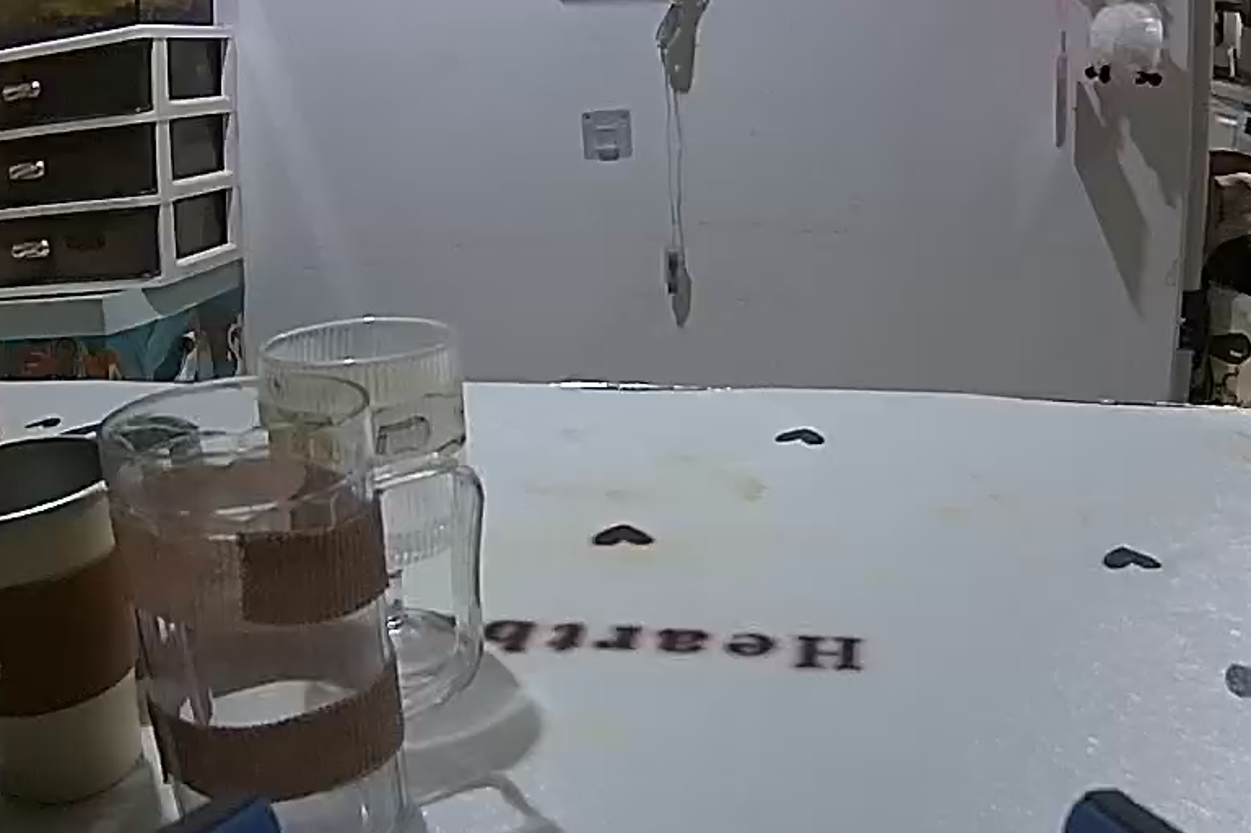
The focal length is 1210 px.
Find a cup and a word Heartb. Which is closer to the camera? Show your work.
Cup: at (0, 527), depth ≈ 30.8 cm
Word Heartb: at (814, 653), depth ≈ 45.6 cm
Comparison: 30.8 < 45.6
Closer to the camera: cup
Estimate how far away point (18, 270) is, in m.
1.24
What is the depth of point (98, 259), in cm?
122.9
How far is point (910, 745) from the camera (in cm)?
39.2
